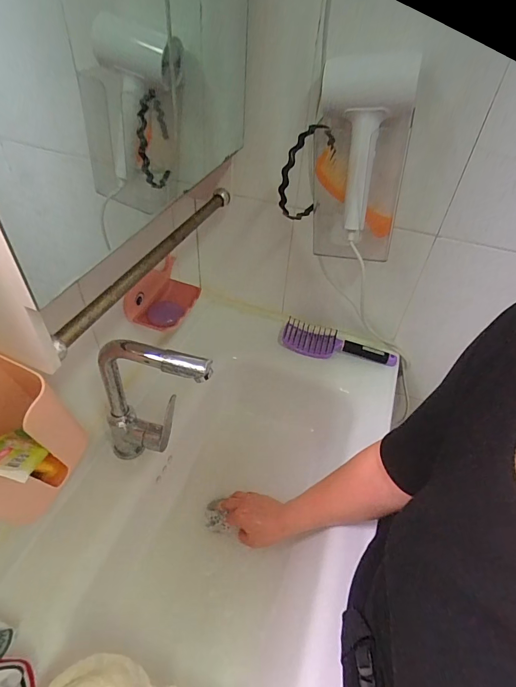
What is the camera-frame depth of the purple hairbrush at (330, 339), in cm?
81.2
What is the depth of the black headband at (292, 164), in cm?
54.5
